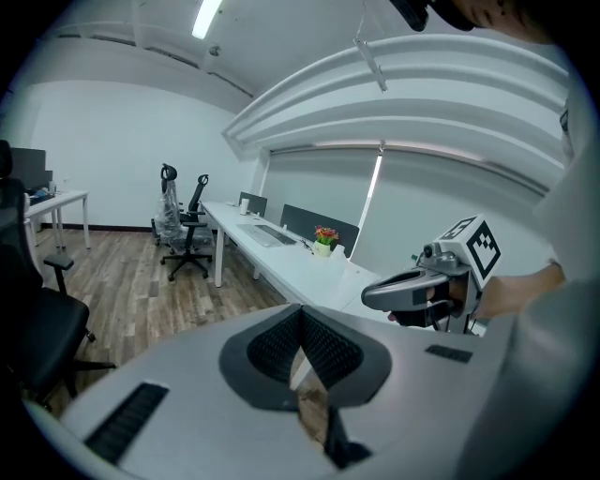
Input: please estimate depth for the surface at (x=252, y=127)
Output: It's 1928 mm away.
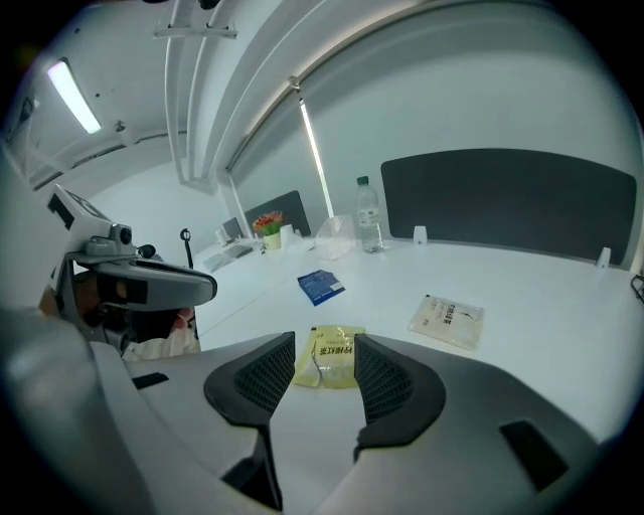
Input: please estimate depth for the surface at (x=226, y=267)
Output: It's 715 mm away.
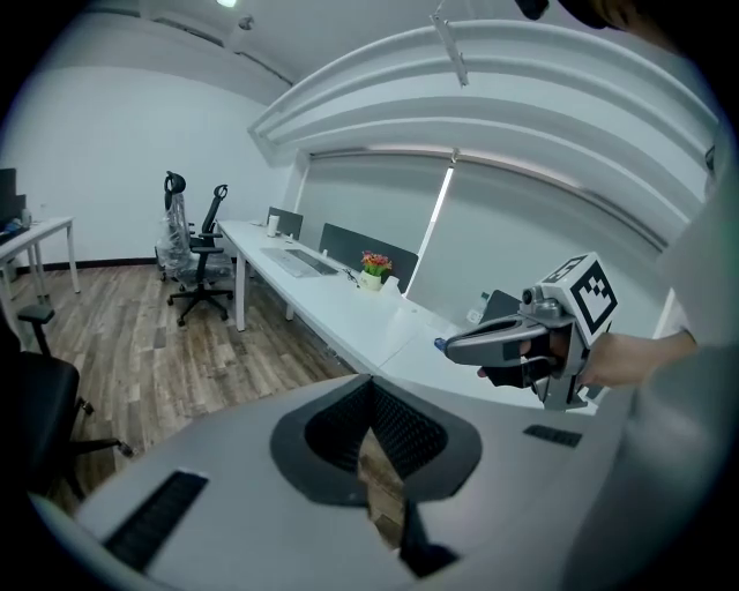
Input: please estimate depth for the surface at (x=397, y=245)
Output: It's 1297 mm away.
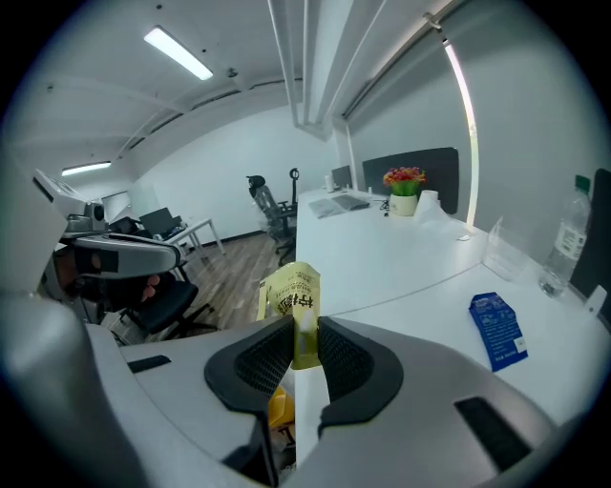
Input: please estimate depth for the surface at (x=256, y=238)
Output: It's 3009 mm away.
